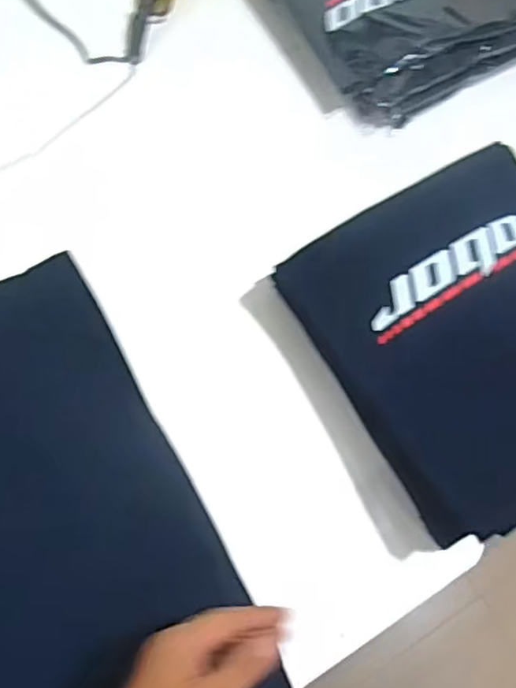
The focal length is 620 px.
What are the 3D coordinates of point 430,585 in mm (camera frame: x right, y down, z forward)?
(162, 226, 587)

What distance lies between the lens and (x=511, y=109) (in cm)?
81.2

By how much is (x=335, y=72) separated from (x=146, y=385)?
47.9cm

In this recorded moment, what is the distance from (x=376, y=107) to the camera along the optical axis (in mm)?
788

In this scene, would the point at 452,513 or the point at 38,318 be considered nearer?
the point at 452,513

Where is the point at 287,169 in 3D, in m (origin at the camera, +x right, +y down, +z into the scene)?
(0.039, -0.229, 0.801)

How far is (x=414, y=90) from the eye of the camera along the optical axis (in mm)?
778

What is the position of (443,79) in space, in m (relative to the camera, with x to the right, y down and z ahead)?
(0.239, -0.339, 0.779)

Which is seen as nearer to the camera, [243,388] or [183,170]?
[243,388]

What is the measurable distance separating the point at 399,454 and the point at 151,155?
1.614 ft

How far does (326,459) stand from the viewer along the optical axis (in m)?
0.640

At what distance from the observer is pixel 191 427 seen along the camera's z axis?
65.6cm

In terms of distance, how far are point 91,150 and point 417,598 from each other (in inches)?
25.62

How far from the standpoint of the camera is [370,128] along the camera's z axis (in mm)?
796

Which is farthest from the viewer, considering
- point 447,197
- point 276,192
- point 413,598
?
point 276,192

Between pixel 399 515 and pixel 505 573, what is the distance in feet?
3.063

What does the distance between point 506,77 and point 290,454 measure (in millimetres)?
586

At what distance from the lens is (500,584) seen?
138.0 cm

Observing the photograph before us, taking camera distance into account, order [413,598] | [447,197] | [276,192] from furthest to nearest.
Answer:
[276,192] > [447,197] > [413,598]

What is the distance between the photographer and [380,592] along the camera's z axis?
590mm

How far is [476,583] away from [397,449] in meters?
0.952

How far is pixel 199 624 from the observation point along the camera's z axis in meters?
0.451

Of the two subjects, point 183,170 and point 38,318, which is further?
point 183,170
